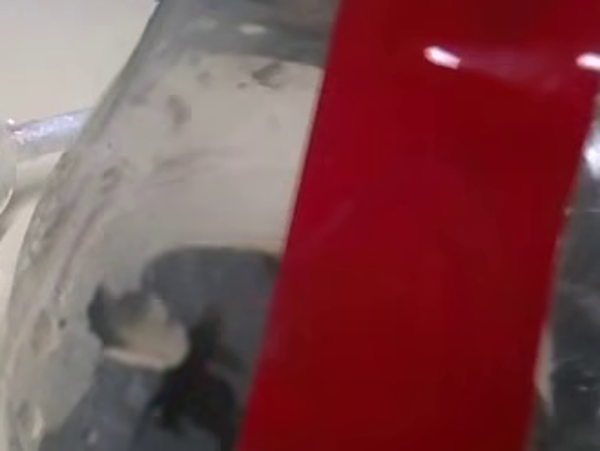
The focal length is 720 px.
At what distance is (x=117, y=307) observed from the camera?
0.077 metres

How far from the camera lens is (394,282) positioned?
0.212 ft

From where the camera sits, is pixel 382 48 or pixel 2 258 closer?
pixel 382 48

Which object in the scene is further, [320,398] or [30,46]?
[30,46]

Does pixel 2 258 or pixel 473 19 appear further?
pixel 2 258

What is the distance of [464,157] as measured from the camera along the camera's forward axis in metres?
0.084

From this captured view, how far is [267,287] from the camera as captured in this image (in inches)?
2.66

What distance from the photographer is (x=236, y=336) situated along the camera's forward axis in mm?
66

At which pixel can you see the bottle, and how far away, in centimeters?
[405,291], 6.5 centimeters

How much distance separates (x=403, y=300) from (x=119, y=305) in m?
0.031

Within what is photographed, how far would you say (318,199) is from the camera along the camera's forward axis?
2.65 inches

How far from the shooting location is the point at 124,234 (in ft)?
0.358

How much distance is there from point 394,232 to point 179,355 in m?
0.023

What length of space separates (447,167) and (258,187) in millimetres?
25

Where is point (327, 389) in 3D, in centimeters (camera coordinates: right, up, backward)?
(0.2, -1.4, -6.2)

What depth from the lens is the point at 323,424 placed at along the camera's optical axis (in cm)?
6.2

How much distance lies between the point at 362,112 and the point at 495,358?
0.028 m

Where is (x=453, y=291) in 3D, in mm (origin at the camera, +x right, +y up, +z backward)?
(13, -6, -66)
